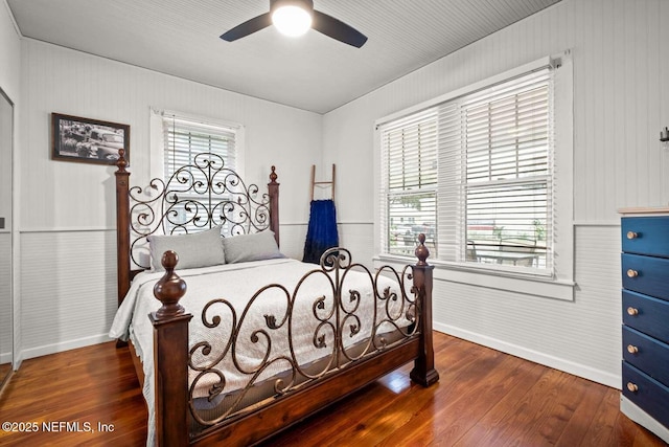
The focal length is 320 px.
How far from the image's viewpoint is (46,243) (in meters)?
2.66

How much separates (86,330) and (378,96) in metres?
3.75

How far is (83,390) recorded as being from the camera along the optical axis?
2.04 meters

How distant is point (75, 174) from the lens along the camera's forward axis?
9.20ft

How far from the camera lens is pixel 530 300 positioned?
244 cm

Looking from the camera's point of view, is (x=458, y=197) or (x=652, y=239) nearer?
(x=652, y=239)

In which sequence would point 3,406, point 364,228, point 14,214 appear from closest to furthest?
point 3,406
point 14,214
point 364,228

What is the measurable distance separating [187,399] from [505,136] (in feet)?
9.04

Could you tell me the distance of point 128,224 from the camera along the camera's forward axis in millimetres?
2865

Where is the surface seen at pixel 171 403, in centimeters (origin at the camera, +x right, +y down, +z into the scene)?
(-59, 65, 114)

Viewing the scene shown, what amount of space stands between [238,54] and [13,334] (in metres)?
2.81

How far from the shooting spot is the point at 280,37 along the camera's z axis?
8.69ft

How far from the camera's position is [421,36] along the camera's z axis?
8.72 ft

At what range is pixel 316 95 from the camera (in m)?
3.87

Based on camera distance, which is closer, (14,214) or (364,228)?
(14,214)

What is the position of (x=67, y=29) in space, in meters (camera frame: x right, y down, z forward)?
(-2.11, -1.53, 2.50)

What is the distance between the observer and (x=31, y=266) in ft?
8.53

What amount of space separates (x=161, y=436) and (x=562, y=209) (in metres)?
2.65

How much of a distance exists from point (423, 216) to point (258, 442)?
2.48m

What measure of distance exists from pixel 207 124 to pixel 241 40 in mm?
1124

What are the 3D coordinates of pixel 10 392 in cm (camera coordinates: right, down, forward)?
(-207, 108, 203)

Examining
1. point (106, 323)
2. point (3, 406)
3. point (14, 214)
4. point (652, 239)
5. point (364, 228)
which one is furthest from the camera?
point (364, 228)

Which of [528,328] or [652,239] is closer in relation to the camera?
[652,239]
